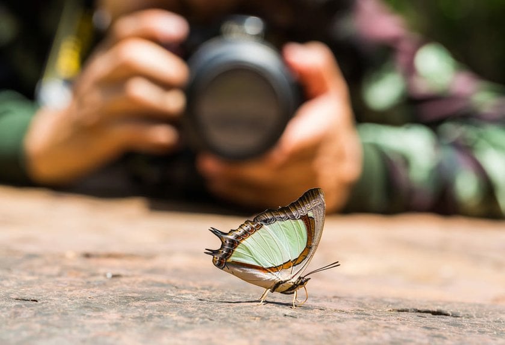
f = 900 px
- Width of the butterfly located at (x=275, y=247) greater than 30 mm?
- yep
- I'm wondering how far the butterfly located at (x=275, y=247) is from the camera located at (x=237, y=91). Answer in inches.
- Straight line: 9.0 in.
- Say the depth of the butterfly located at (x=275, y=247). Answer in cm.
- I'd estimate 33.4 cm.
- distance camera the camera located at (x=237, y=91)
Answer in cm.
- Close to 54.9 cm.
